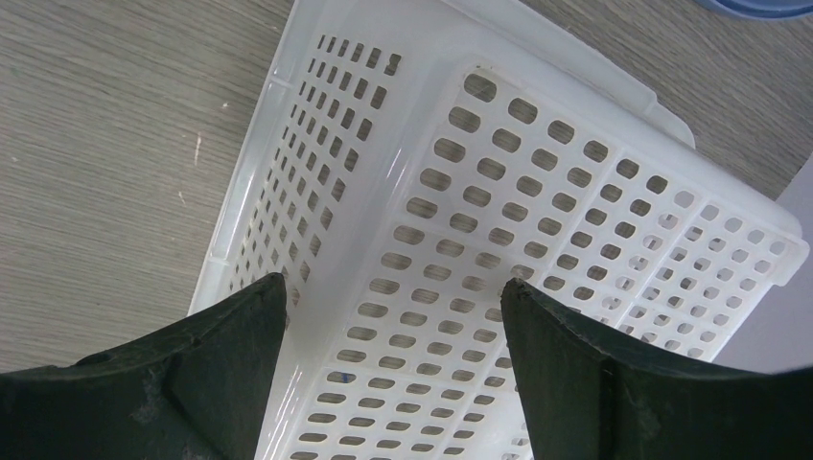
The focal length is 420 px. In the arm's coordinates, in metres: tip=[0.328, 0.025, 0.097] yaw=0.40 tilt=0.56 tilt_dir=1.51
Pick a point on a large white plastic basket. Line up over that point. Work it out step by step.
Large white plastic basket: pixel (464, 160)
Spot straight below the gripper: (393, 285)
Error right in the image ≈ 0.016 m
Error up in the image ≈ 0.049 m
Image right, in the arm's axes = (cos(yaw), sin(yaw)) = (cos(0.40), sin(0.40)) = (0.921, 0.389)
Image up, in the arm's axes = (-sin(yaw), cos(yaw)) = (-0.389, 0.921)
Move = error right × image right + error up × image up = 0.016 × (0.921, 0.389) + 0.049 × (-0.389, 0.921) = (-0.004, 0.051) m
Goal = tip + move = (0.328, 0.025) + (-0.004, 0.051) = (0.324, 0.076) m
Distance to move = √((-0.004)² + 0.051²) = 0.051 m
Lined up to begin with (within 0.02 m)? 0.051 ≥ 0.02, so no
